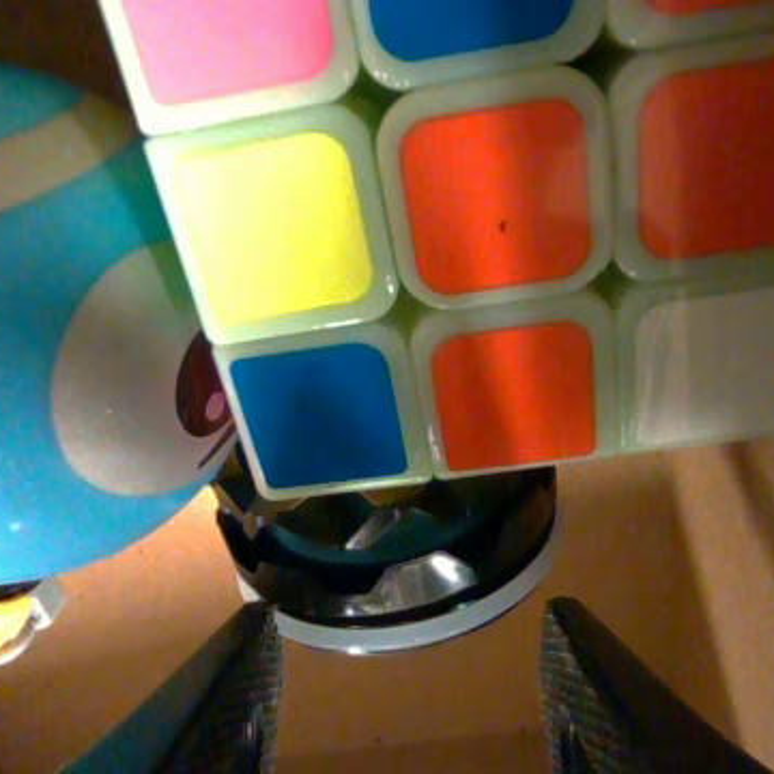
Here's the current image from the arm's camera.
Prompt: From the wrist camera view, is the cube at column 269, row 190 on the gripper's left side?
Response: Yes

